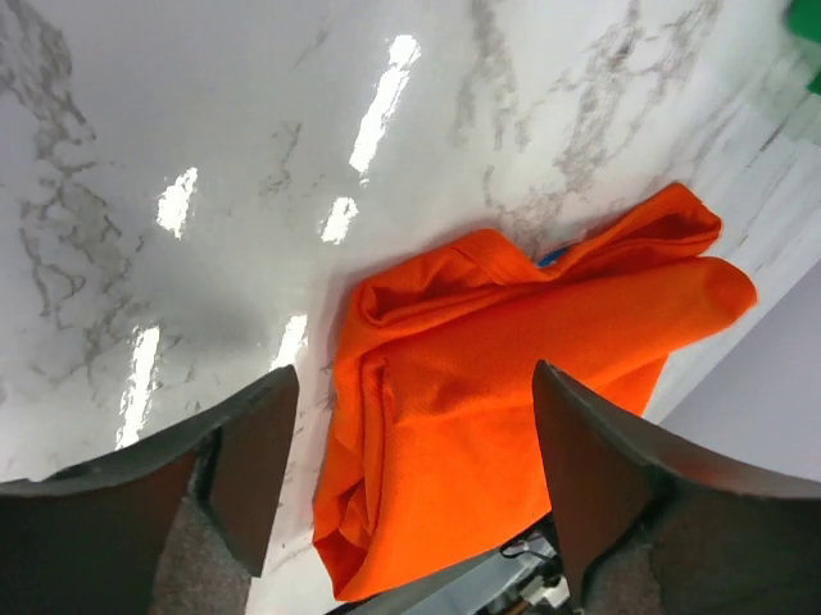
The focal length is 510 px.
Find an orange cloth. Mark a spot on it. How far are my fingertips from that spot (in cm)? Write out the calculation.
Where the fingertips would meet: at (412, 372), depth ~ 14.9 cm
Orange cloth: at (431, 474), depth ~ 19.7 cm
Ahead = object depth - fingertip depth = 19.7 - 14.9 = 4.8 cm
Right of the fingertips ~ 0.7 cm
Down from the fingertips ~ 4.6 cm
Total distance = sqrt(ahead**2 + right**2 + down**2) = sqrt(4.8**2 + 0.7**2 + 4.6**2) = 6.7 cm
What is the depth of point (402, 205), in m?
0.15
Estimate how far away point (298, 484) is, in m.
0.23
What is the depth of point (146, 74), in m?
0.09
